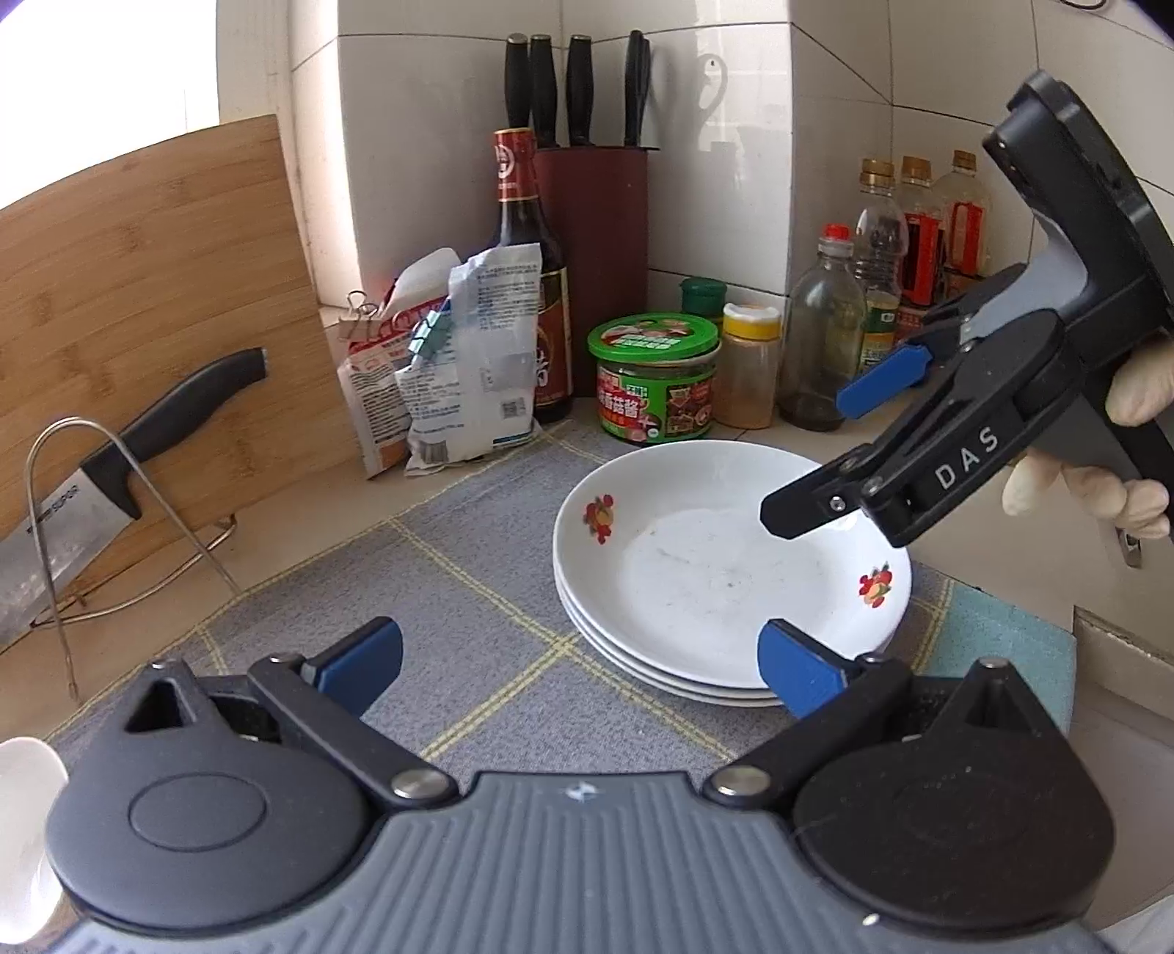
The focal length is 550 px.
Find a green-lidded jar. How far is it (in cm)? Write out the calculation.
Position in the image: (654, 379)
Edge pixels: (597, 387), (714, 369)
Size in the image = √((714 − 597)² + (387 − 369)²) = 118 px
Real size ≈ 9.1 cm
Distance = focal length × real size / size in the image = 550 × 9.1 / 118 = 42.4 cm
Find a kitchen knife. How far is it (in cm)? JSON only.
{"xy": [580, 78], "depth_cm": 40.2}
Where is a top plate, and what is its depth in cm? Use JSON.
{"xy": [666, 558], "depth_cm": 29.0}
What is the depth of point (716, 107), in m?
0.377
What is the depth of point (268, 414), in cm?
29.0
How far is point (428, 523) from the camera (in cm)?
35.1
